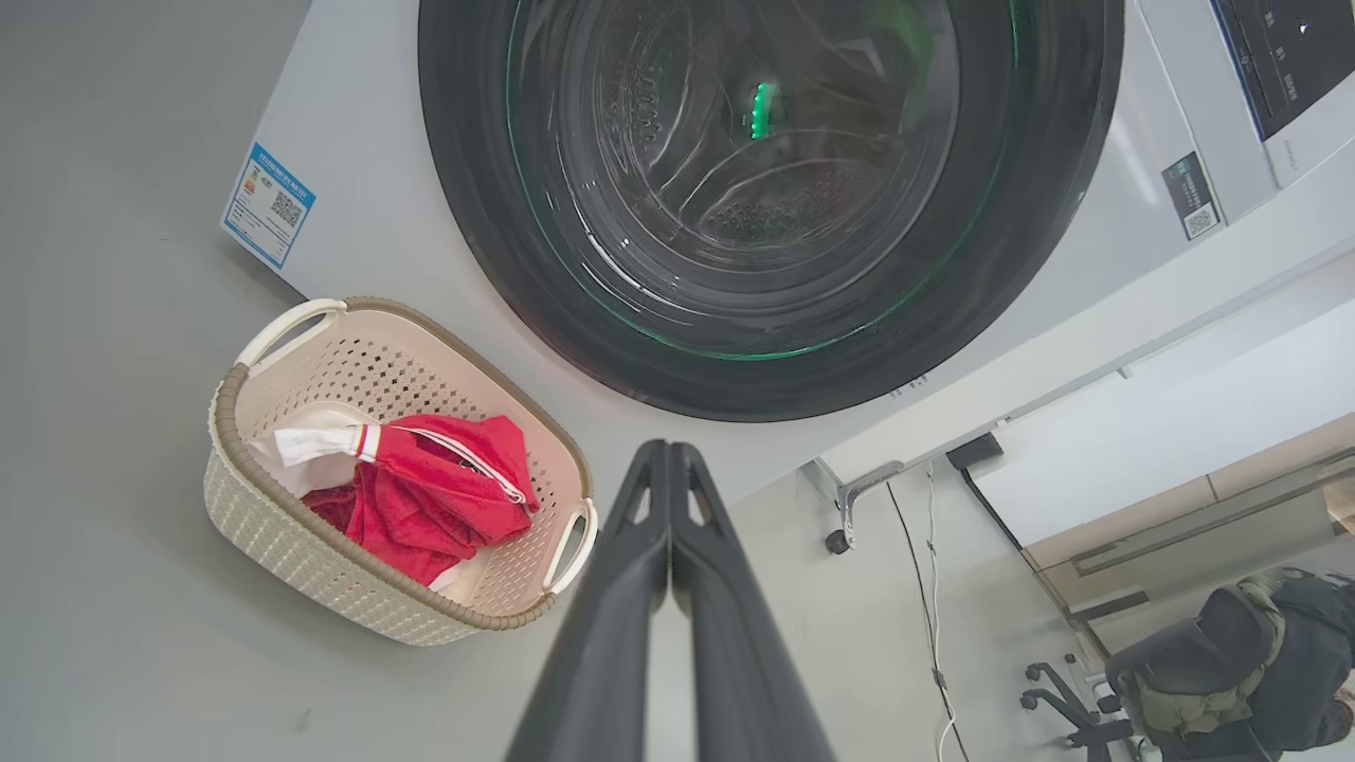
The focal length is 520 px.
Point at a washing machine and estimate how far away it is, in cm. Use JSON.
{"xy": [741, 207], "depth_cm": 44.6}
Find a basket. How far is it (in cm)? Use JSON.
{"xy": [374, 363], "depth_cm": 46.4}
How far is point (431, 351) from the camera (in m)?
0.470
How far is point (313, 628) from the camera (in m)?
0.379
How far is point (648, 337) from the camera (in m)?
0.445
